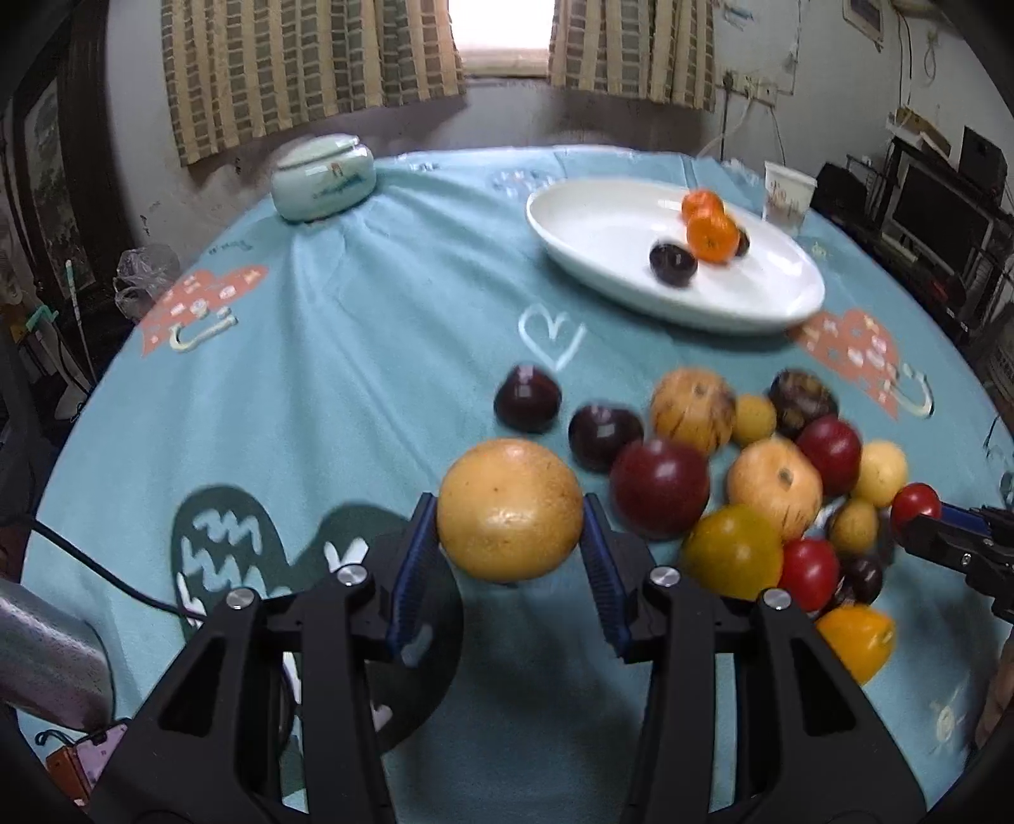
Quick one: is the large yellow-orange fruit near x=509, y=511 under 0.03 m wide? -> no
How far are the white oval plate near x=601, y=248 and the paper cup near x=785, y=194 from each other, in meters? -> 0.278
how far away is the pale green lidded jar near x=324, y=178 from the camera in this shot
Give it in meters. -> 0.351
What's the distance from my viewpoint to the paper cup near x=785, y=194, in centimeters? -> 32.0
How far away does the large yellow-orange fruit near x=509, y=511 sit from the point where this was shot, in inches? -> 4.0
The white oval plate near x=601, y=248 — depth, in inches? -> 11.5
